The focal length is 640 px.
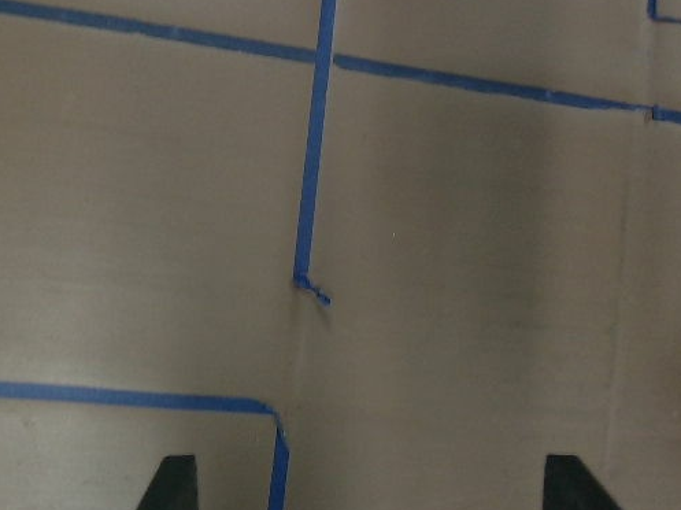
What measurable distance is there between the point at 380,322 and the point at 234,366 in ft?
0.33

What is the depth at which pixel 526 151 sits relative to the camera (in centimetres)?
45.8

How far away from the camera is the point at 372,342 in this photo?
433 millimetres

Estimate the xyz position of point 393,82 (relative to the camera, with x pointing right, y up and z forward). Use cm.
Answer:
(3.7, 11.9, 43.9)

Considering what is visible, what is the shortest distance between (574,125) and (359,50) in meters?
0.17

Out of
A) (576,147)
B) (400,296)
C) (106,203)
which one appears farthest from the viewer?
(576,147)

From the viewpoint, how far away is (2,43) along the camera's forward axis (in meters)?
0.39

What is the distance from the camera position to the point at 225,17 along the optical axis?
41.6cm

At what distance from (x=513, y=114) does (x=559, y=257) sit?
0.355ft

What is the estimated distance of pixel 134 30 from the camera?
0.40 meters

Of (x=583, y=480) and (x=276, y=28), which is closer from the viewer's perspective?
(x=583, y=480)

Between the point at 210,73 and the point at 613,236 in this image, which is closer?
the point at 210,73

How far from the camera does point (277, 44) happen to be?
16.64 inches

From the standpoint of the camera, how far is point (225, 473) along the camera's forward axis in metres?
0.41

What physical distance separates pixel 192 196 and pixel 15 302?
0.13m

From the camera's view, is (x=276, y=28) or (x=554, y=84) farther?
(x=554, y=84)

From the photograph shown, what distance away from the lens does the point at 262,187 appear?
419 millimetres

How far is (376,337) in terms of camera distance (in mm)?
434

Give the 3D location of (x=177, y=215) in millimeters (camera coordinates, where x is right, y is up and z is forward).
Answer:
(-105, 25, 408)

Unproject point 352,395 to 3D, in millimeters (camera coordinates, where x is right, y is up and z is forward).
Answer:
(8, -95, 430)

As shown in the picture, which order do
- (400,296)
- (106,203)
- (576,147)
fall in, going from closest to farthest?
1. (106,203)
2. (400,296)
3. (576,147)

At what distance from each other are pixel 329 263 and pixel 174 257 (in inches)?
4.00

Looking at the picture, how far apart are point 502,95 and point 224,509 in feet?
1.12
